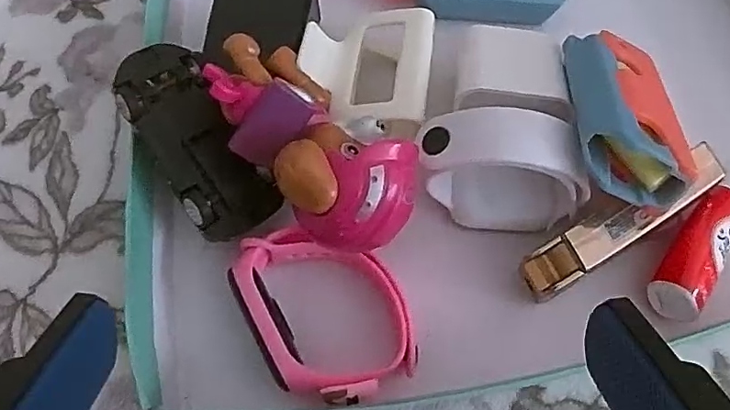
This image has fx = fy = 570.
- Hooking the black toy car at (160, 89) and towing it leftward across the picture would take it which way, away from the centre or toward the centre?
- away from the centre
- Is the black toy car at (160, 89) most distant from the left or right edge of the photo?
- right
